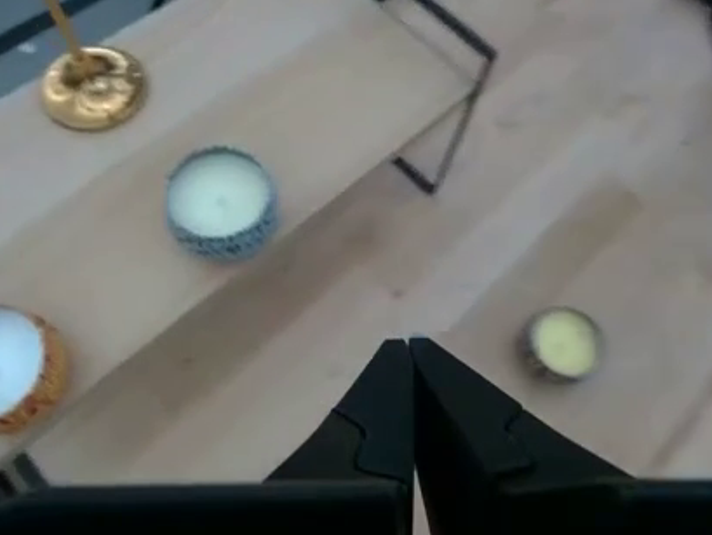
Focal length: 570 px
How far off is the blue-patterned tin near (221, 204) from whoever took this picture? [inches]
Roughly 12.1 in.
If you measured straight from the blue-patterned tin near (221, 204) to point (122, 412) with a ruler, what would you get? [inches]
Roughly 8.7 in.
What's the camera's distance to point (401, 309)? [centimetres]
Roughly 48.4 cm.
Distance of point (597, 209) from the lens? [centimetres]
Roughly 54.1 cm.
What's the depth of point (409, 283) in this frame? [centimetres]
Roughly 49.4 cm.
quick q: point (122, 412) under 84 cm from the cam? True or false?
True.
